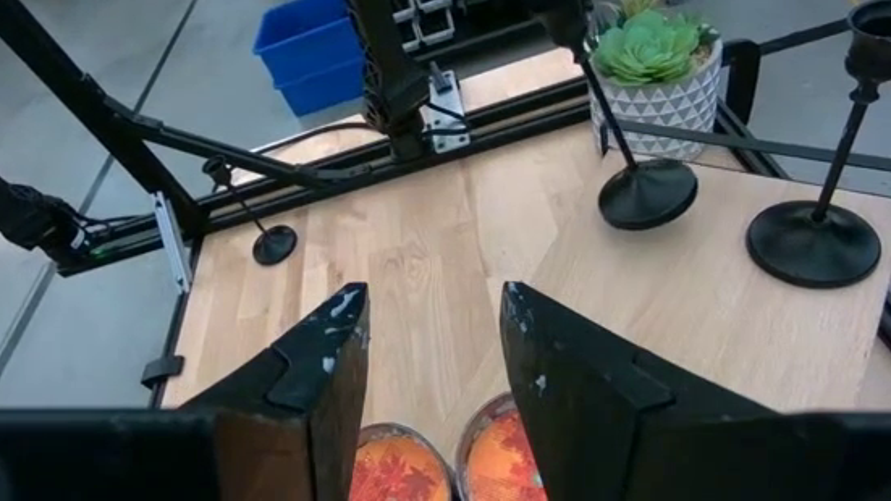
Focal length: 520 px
[INFO] the matte-black candlestick holder @ [815, 244] horizontal side vs hand: Right
[INFO] gripper advance to level with the matte-black candlestick holder @ [815, 244]: 21.0 cm
